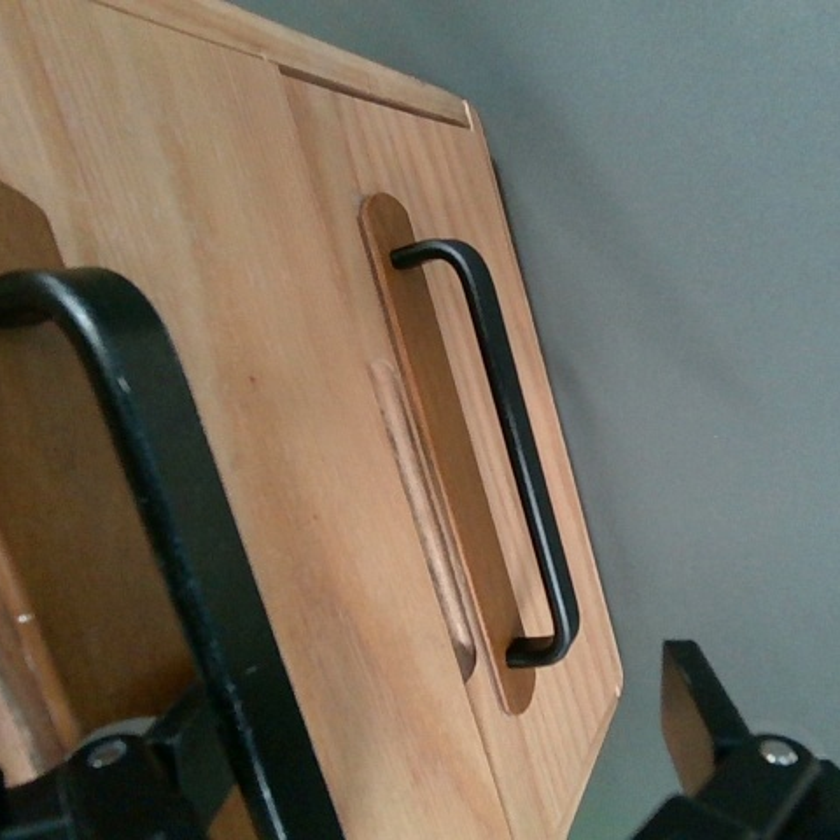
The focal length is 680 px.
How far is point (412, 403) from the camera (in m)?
0.23
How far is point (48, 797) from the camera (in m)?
0.10
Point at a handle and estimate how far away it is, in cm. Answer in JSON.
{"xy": [114, 331], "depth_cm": 9.5}
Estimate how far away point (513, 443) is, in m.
0.25
